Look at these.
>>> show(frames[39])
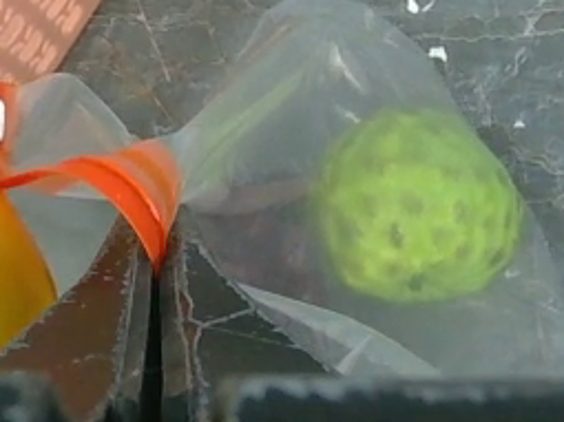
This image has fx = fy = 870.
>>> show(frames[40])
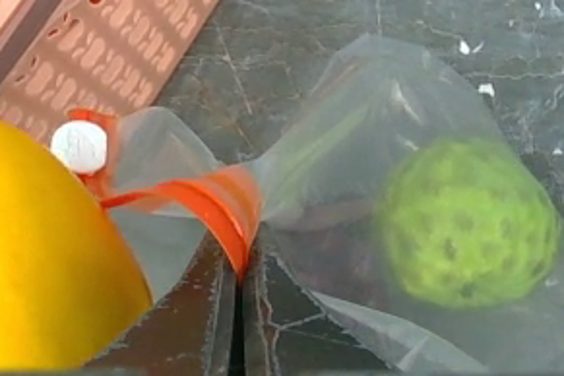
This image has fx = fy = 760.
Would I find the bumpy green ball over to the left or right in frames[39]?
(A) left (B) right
(B)
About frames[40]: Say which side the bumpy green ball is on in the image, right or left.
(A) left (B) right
(B)
